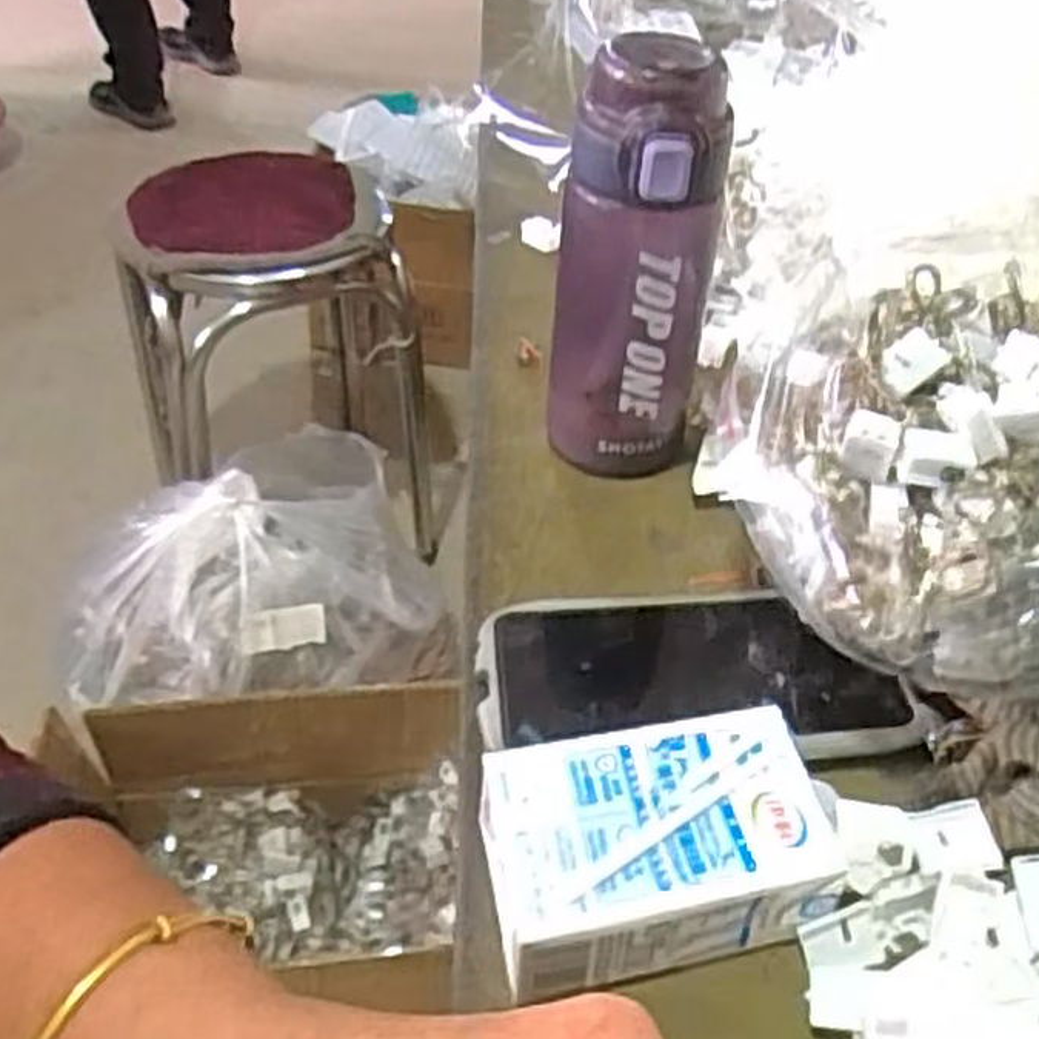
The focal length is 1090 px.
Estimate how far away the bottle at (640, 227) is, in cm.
50.1
